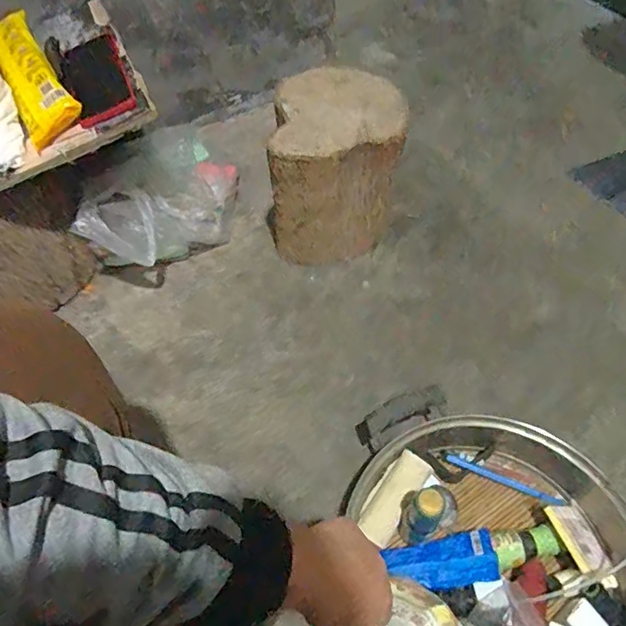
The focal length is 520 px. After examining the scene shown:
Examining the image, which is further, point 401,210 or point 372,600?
point 401,210

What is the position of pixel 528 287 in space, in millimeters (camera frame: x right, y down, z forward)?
(380, -45, 913)

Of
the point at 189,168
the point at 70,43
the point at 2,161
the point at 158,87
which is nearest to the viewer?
the point at 2,161

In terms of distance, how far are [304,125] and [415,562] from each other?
60.7 cm

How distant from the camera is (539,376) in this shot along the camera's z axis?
80.5 centimetres

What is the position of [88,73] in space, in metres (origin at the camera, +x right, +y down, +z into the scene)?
(-0.329, -0.352, 0.762)

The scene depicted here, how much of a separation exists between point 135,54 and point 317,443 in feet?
2.947

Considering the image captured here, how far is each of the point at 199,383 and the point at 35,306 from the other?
1.018 ft

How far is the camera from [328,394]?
806 mm

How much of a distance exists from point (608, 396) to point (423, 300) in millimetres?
318

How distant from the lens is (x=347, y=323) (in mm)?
881

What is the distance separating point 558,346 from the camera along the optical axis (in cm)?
83.3

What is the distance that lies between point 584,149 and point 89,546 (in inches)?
48.04

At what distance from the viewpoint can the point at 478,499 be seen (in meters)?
0.703

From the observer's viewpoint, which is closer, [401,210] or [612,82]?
[401,210]

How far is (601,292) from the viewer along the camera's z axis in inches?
35.44

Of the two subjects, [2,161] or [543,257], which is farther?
[543,257]

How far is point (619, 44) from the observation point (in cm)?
116.7

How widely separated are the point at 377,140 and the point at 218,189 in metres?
0.377

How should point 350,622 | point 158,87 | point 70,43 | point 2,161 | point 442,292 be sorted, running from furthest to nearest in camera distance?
1. point 158,87
2. point 442,292
3. point 70,43
4. point 2,161
5. point 350,622

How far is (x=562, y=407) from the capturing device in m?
0.779

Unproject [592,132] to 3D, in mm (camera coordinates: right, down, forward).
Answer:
(619, -399, 1147)

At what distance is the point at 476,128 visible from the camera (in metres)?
1.177
